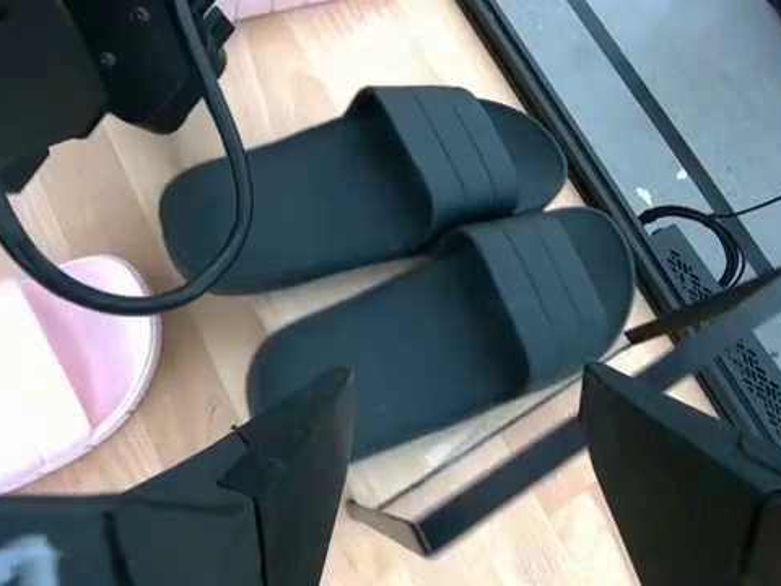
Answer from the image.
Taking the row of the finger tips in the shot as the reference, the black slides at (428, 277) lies above it.
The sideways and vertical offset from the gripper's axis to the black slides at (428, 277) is 0.2 centimeters left and 3.8 centimeters down.
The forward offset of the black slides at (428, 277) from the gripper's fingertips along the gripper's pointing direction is 18.4 centimeters.
